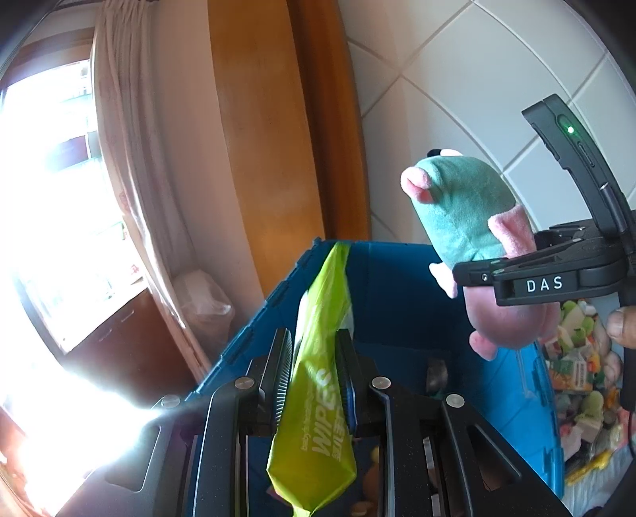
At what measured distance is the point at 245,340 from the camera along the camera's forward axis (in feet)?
1.009

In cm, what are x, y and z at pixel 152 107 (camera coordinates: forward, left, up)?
(83.8, 82.1, 84.2)

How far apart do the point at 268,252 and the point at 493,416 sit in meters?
0.788

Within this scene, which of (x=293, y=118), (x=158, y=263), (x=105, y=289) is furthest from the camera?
(x=105, y=289)

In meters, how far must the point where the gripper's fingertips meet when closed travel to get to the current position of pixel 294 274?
0.306

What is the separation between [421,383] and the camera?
48.9 centimetres

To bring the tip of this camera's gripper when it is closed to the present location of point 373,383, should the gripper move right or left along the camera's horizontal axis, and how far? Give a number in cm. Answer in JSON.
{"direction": "right", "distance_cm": 2.0}

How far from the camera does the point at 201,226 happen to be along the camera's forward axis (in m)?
1.195

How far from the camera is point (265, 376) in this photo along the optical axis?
0.082m

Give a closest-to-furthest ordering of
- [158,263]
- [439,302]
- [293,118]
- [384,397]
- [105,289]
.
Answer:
[384,397] → [439,302] → [293,118] → [158,263] → [105,289]

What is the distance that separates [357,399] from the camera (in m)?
0.072

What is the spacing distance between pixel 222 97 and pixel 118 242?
0.994 m

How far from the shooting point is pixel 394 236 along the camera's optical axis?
0.788 meters

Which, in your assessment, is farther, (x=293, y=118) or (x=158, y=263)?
(x=158, y=263)

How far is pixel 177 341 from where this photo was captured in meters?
1.204

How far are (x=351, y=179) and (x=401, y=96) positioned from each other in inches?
12.18

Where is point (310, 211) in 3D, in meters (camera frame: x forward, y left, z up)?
(0.699, 0.009, 0.175)

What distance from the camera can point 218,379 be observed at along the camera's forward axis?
0.833 feet

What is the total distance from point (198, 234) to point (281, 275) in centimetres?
66.4

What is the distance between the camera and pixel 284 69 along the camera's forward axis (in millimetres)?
495

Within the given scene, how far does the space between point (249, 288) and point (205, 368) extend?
1.724ft

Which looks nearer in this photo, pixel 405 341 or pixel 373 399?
pixel 373 399

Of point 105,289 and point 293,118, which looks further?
point 105,289

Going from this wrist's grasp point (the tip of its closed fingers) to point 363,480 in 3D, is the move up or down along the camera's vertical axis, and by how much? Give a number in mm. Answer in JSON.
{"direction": "down", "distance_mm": 296}

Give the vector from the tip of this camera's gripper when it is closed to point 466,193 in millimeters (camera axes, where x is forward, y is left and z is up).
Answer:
(13, -108, 90)

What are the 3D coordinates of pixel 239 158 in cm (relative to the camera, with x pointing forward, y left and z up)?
(69.6, 23.4, 36.0)

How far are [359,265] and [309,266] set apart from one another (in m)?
0.134
